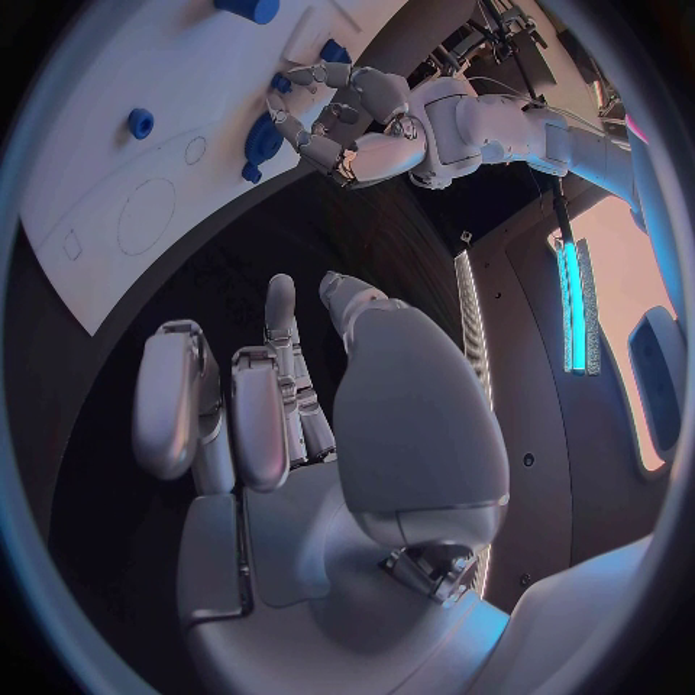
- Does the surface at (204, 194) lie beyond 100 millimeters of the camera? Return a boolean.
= true
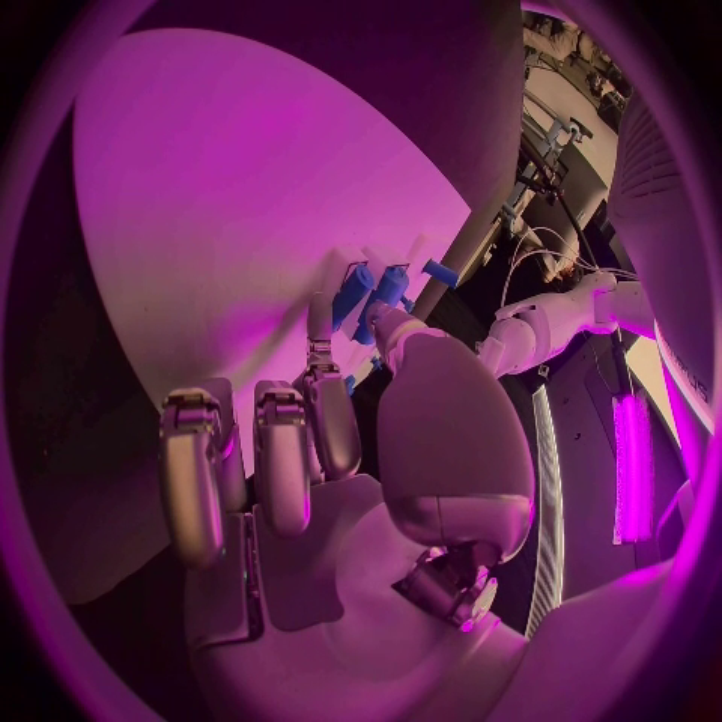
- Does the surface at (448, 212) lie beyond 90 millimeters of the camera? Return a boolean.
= true
